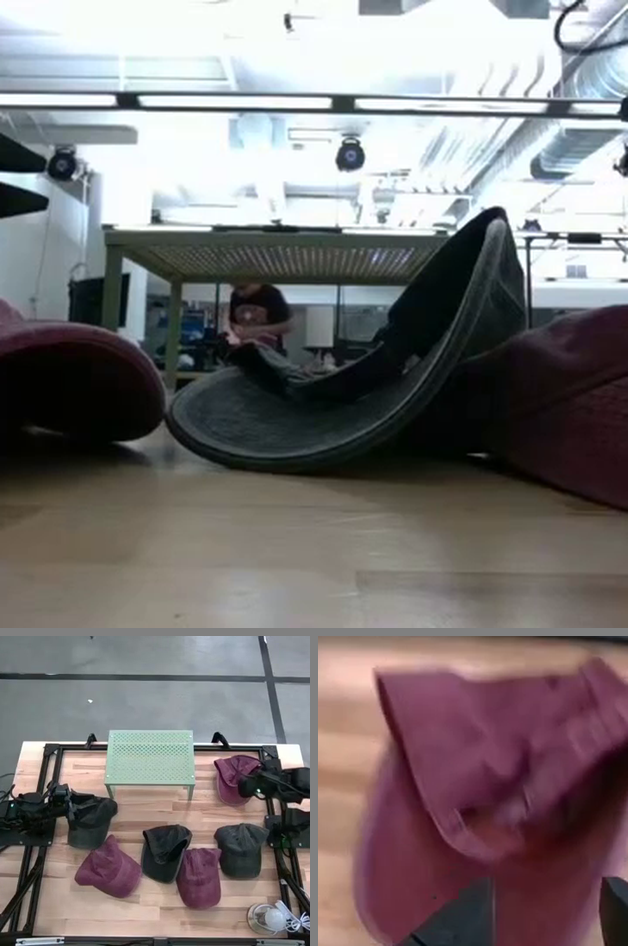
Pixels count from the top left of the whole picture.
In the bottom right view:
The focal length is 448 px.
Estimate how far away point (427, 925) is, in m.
0.077
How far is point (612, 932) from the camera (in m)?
0.094
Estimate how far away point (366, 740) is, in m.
0.328
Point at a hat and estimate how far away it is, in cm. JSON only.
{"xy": [510, 804], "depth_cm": 28.0}
